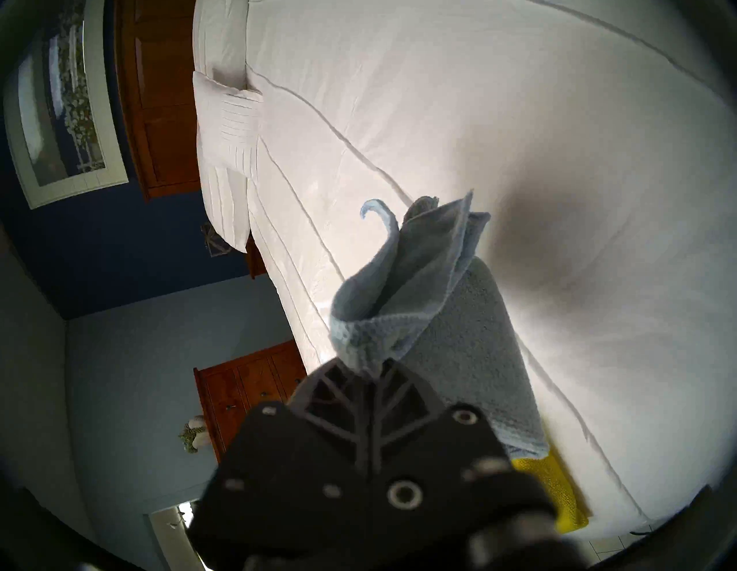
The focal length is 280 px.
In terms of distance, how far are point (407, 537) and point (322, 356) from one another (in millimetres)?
796

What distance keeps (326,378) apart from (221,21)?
1.19 metres

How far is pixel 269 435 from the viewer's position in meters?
0.07

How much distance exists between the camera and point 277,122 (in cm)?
70.6

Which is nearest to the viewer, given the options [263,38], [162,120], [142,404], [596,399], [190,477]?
[596,399]

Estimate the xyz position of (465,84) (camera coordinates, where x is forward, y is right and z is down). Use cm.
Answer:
(22.4, 8.8, -17.0)

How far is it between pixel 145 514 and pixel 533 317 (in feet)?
8.10

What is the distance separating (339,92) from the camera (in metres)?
0.41

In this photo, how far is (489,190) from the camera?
21.8 centimetres

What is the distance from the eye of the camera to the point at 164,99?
1.35 metres

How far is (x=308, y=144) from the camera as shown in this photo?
56.0cm

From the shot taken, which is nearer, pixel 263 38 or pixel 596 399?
pixel 596 399

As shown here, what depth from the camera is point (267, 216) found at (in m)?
1.03

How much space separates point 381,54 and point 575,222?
29.9 cm

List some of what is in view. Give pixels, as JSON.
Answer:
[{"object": "blue towel", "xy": [415, 287]}]

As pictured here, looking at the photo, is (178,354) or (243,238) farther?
(178,354)

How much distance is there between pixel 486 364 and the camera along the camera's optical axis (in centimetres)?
13.5

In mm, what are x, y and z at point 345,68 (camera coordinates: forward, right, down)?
(383, -29, -311)
